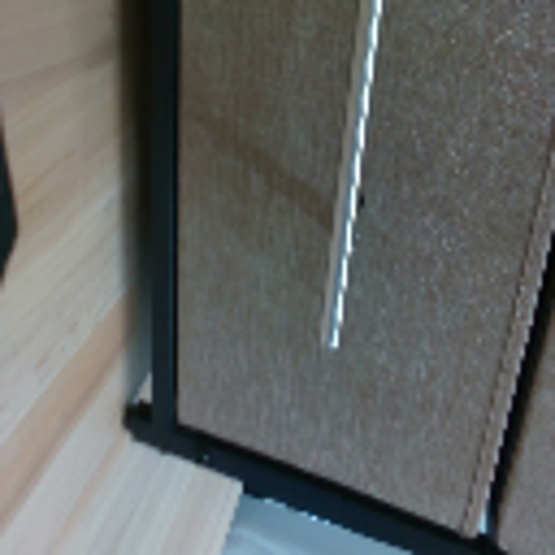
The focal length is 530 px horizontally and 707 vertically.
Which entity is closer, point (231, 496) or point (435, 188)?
point (435, 188)

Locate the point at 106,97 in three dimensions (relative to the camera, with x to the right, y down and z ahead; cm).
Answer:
(-9.0, -7.0, 28.4)

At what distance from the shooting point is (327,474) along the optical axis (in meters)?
0.334

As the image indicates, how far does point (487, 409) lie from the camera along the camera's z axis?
29.7 cm

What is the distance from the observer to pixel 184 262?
0.318 meters

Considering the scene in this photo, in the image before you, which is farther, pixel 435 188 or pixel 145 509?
pixel 145 509

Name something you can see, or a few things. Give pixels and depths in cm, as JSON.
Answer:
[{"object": "dark brown drawer", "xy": [262, 240], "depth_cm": 30.2}]

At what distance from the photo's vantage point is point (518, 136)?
0.255m

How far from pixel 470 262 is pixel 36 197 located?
0.211 m

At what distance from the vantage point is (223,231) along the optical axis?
12.08 inches

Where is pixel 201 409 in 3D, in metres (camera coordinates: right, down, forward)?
(-0.049, 0.064, 0.345)

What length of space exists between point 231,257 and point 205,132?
55 millimetres

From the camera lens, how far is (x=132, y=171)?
321 millimetres

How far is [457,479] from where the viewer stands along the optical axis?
12.34 inches

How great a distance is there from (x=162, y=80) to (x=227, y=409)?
0.154 m

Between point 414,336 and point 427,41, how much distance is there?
0.115m

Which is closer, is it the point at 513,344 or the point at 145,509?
the point at 513,344

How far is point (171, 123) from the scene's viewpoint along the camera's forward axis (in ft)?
0.969
